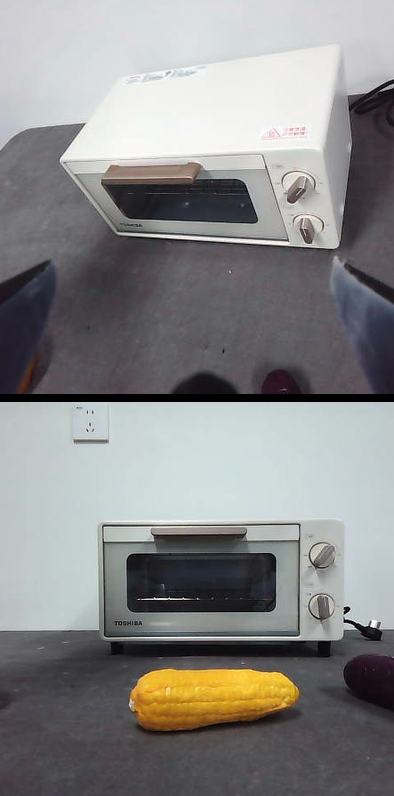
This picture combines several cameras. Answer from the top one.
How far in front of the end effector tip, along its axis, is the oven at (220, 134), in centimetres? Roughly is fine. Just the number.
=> 35
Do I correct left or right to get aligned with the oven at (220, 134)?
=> right
